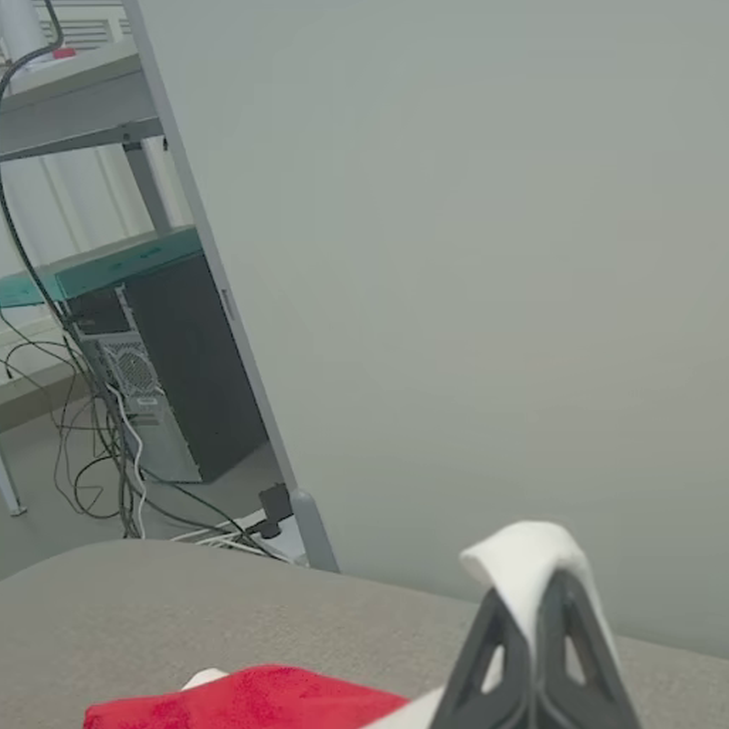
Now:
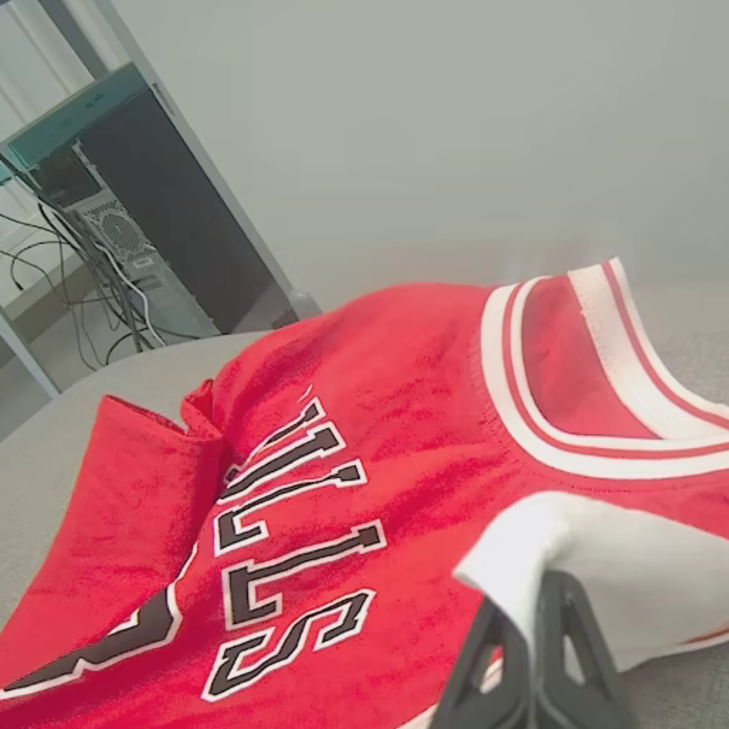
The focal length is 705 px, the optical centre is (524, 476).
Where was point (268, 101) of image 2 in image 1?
[326, 329]
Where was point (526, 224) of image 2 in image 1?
[537, 497]
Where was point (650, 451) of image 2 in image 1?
out of view
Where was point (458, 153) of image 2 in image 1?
[491, 423]
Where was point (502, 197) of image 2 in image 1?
[521, 469]
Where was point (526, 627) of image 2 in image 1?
on the gripper
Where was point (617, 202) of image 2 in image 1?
[627, 504]
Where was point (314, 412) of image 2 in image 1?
out of view
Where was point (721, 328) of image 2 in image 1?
out of view
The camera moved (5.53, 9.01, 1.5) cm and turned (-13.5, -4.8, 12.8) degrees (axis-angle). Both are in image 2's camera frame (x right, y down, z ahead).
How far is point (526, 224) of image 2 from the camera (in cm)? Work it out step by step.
Same point in image 1: (537, 497)
Lens distortion: small
Corrected for the turn = (537, 497) rotated by (13.5, 4.8, -12.8) degrees = (583, 320)
Disparity in y = 320 - 224 = 96 px
Pixels from centre = 320 - 476 = -156 px
Depth = (focal length · move down - pixels from centre · move ahead) / disparity = (705 · 9.01 - (-156) · 1.5) / 96 = (6352.05 - (-234)) / 96 = 6586.05 / 96 = 68.6 cm
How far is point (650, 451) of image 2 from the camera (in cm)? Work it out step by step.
Same point in image 1: out of view, so can't triangulate
Depth ≈ 25.8 cm
